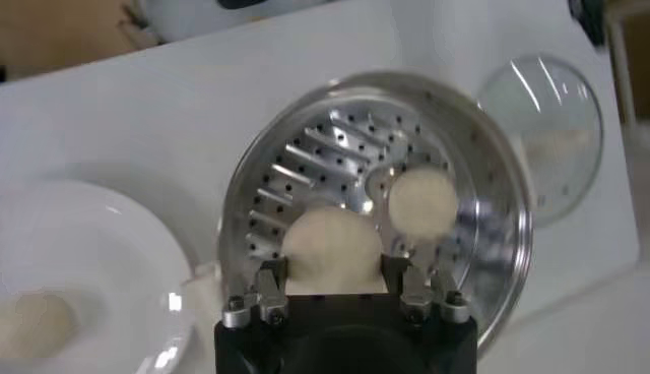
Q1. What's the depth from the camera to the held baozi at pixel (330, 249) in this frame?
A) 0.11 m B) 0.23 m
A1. B)

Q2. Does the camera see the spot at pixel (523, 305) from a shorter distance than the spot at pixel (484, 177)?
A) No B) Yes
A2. A)

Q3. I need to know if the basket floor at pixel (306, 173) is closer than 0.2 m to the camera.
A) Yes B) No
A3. B)

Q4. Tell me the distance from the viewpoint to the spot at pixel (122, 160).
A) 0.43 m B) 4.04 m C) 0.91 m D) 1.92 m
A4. A)

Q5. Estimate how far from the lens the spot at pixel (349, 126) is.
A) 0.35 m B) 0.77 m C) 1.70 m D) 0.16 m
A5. A)

